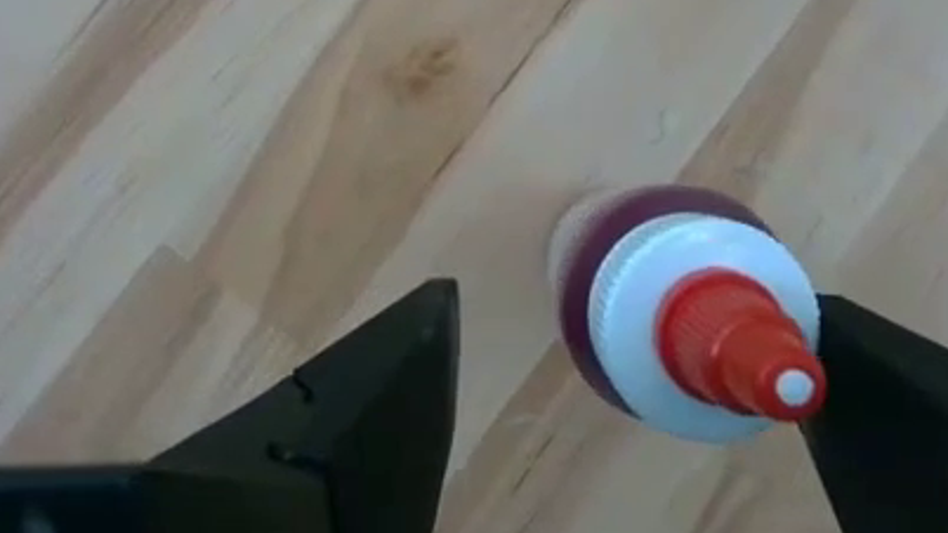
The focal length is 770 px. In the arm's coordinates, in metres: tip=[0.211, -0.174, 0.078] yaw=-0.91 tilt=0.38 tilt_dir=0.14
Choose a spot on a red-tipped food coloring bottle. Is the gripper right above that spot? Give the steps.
Red-tipped food coloring bottle: at (680, 319)
Where the gripper would land: (633, 320)
Error right in the picture ≈ -0.001 m
Error up in the picture ≈ 0.005 m
Picture right, in the arm's axes = (cos(yaw), sin(yaw)) = (cos(-0.91), sin(-0.91)) = (0.614, -0.790)
Picture up, in the arm's axes = (-sin(yaw), cos(yaw)) = (0.790, 0.614)
Move = error right × picture right + error up × picture up = -0.001 × (0.614, -0.790) + 0.005 × (0.790, 0.614) = (0.003, 0.004) m
New position = tip + move = (0.211, -0.174) + (0.003, 0.004) = (0.214, -0.170) m
Distance to move = √(0.003² + 0.004²) = 0.005 m
Lined up (within 0.02 m)? 0.005 < 0.02, so yes
